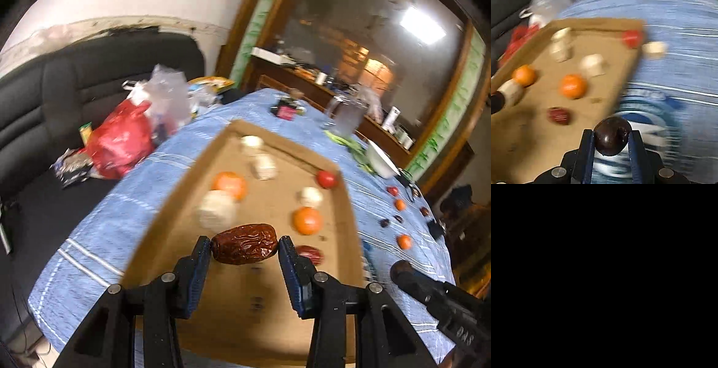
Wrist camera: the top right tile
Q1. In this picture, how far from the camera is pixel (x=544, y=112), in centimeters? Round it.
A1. 26 centimetres.

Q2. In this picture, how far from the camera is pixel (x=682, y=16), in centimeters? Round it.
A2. 33 centimetres.

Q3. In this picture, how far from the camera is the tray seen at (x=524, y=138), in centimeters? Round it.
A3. 24 centimetres.

